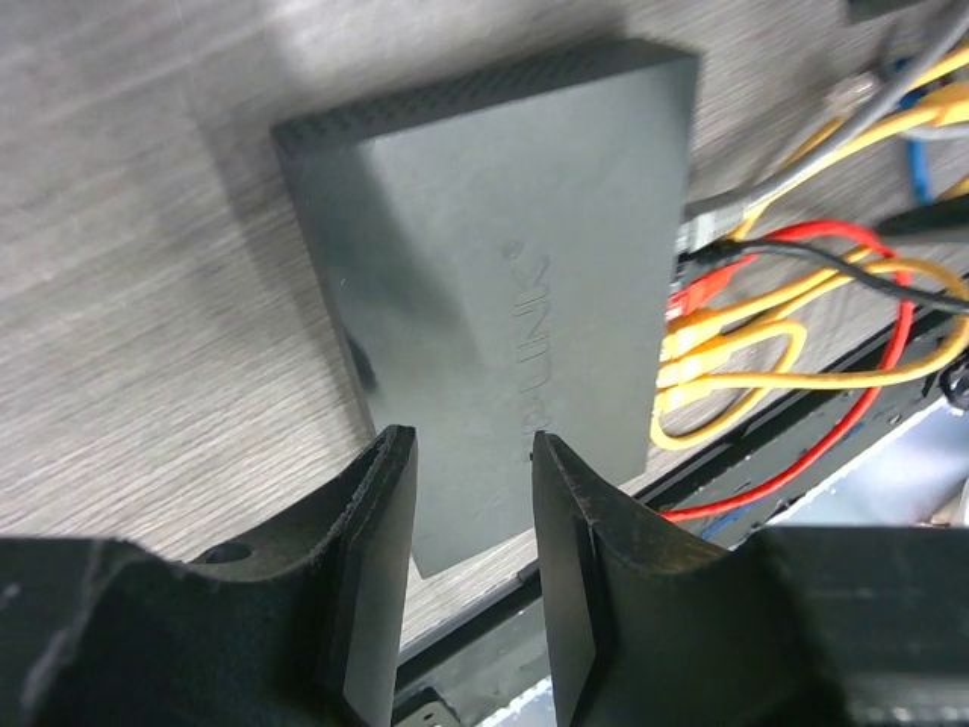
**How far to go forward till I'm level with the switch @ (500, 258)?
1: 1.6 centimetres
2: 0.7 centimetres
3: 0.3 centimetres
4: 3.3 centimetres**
4

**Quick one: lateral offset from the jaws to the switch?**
Right 0.7 centimetres.

